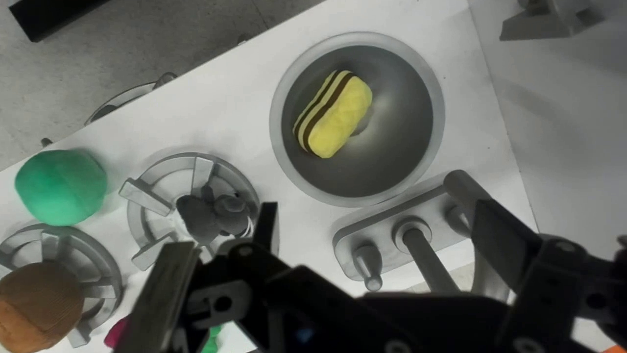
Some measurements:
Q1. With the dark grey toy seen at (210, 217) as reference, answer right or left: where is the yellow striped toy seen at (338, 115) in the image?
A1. right

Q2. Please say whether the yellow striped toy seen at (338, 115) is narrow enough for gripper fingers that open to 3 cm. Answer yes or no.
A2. No.

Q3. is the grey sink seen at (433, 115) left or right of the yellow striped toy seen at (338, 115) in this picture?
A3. right

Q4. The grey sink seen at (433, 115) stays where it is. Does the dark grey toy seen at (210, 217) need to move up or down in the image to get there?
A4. up

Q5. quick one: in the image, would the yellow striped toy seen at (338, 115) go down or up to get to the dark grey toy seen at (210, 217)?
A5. down

